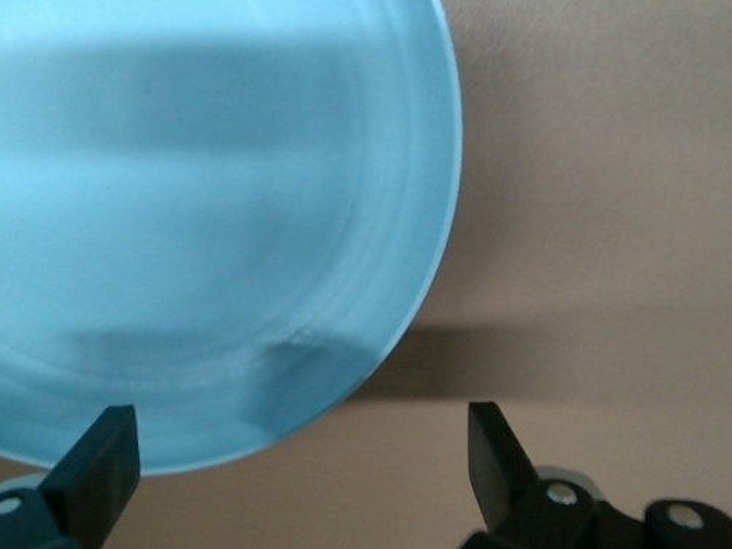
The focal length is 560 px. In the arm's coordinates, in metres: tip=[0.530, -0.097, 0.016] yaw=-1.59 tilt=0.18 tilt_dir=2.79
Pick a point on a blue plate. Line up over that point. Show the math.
Blue plate: at (150, 145)
Spot straight below the gripper: (306, 406)
Offset right in the image: about -0.044 m
Offset up in the image: about 0.075 m
Image right, in the arm's axes = (cos(yaw), sin(yaw)) = (cos(-1.59), sin(-1.59)) = (-0.019, -1.000)
Image up, in the arm's axes = (-sin(yaw), cos(yaw)) = (1.000, -0.019)
Move = offset right * image right + offset up * image up = -0.044 * (-0.019, -1.000) + 0.075 * (1.000, -0.019) = (0.076, 0.043) m
New position = tip + move = (0.530, -0.097) + (0.076, 0.043) = (0.606, -0.054) m
Length of the move = sqrt(0.076^2 + 0.043^2) = 0.087 m
Lined up before the move (within 0.02 m)? 0.087 >= 0.02, so no
